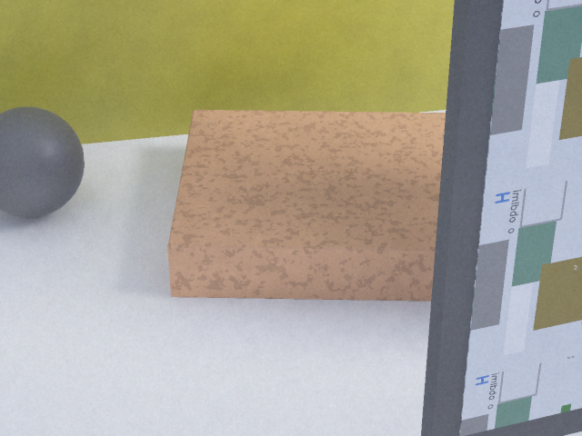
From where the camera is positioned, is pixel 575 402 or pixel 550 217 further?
pixel 575 402

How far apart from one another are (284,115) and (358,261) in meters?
0.129

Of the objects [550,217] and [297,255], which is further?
[297,255]

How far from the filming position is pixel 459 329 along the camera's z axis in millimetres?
362

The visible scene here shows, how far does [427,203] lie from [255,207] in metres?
0.083

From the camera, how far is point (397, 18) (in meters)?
0.713

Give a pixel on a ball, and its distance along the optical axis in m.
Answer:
(37,162), 0.623 m

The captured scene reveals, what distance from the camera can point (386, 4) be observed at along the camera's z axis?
0.707 m

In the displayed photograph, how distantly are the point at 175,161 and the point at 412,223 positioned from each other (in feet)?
0.539

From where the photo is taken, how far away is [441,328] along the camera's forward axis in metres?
0.359

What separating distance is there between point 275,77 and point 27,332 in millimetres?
222

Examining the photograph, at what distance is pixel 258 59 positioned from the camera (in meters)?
0.711

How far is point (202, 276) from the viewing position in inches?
23.39

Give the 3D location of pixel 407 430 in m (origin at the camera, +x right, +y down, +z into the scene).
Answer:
(0.049, 0.088, 0.528)

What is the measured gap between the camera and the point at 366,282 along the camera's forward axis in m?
0.593

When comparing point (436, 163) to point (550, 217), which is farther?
point (436, 163)

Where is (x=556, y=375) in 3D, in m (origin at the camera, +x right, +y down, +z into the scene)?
(0.081, 0.048, 0.385)

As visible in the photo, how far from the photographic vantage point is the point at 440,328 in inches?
14.18
